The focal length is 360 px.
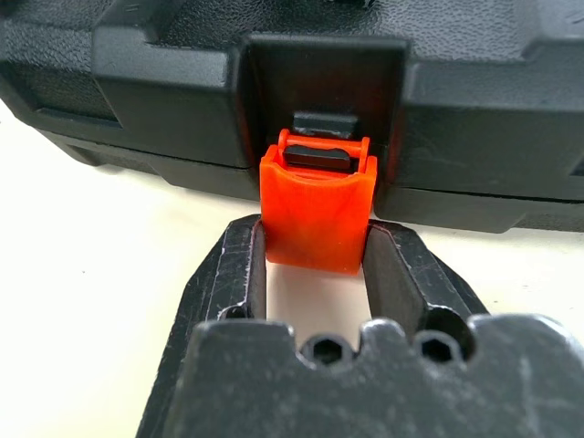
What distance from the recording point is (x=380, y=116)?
89 millimetres

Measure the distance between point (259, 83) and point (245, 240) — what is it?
39 mm

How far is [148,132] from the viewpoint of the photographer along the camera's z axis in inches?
3.98

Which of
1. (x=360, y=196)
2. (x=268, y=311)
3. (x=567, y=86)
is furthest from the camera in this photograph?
(x=268, y=311)

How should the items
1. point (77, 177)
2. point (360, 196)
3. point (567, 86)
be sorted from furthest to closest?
point (77, 177) → point (360, 196) → point (567, 86)

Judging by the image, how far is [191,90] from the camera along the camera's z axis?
0.084 metres

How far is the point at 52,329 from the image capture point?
12.0 cm

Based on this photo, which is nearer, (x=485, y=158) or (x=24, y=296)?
(x=485, y=158)

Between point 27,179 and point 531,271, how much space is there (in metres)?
0.194

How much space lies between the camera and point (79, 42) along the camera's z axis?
0.300ft

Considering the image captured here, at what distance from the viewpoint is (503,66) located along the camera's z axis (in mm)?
71

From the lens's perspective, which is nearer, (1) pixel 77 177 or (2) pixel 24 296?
(2) pixel 24 296

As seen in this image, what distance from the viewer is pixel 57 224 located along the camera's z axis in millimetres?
141

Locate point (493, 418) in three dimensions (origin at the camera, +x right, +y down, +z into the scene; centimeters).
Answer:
(2.2, 2.2, 4.0)

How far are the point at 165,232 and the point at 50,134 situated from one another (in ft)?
0.166

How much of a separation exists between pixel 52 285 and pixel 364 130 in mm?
119

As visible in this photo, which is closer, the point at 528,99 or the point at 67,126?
the point at 528,99

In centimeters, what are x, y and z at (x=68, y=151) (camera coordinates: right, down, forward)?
(-8.5, -2.4, 13.8)

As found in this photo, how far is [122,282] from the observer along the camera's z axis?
0.126 meters

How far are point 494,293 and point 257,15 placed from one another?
0.101 meters

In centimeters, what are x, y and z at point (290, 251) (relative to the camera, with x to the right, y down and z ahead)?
(0.0, 1.0, 10.4)

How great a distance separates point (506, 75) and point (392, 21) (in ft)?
0.087

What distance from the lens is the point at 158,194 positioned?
0.143 m
